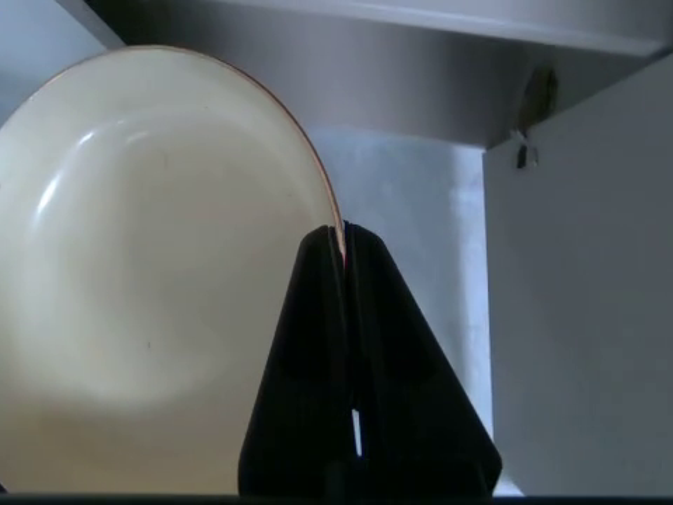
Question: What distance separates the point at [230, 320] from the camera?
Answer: 16.1 centimeters.

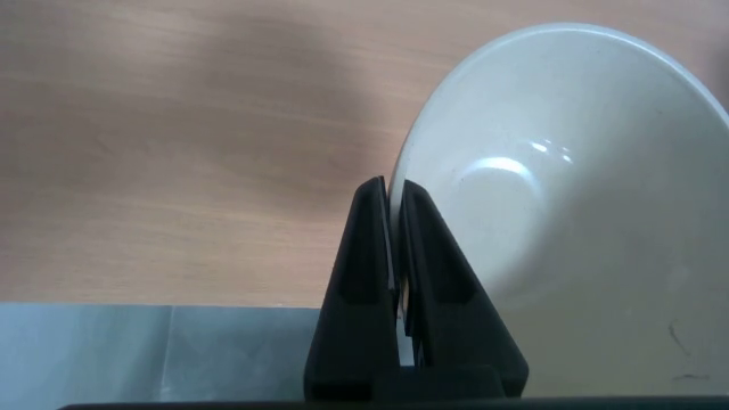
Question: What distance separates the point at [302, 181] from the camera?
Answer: 26.5 centimeters.

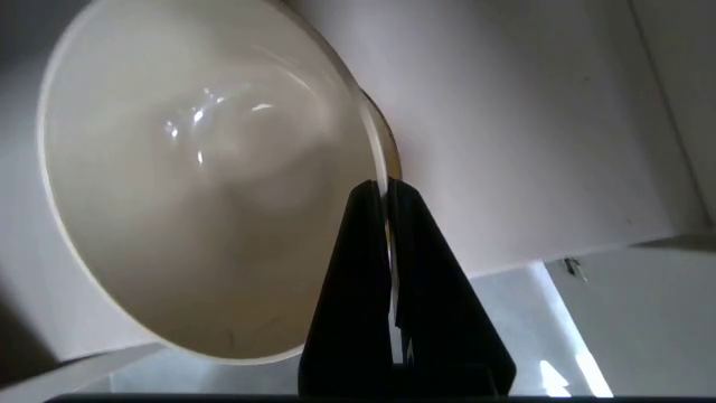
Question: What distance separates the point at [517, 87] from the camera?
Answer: 19.1 centimeters.

